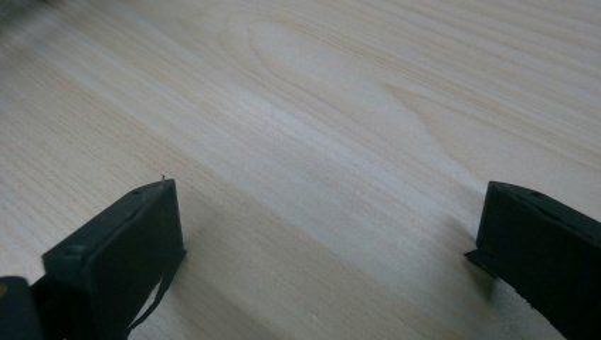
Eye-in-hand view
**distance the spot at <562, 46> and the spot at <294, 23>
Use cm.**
roughly 12.3cm

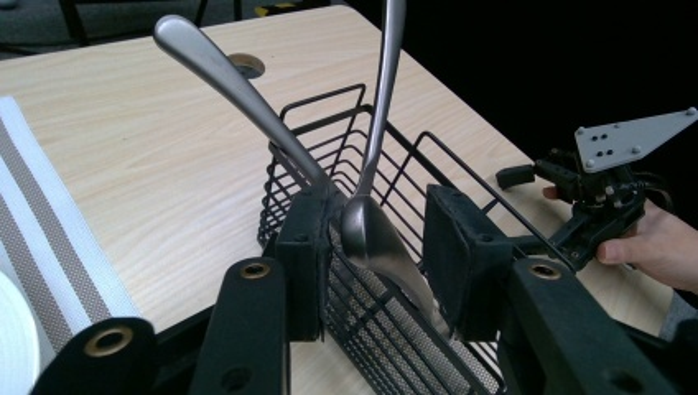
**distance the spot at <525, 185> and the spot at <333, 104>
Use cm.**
roughly 25.5cm

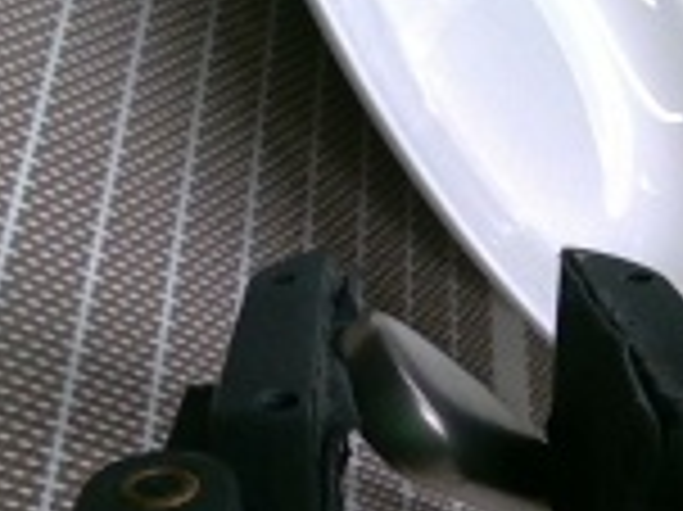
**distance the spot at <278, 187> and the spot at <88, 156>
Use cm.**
roughly 3.7cm

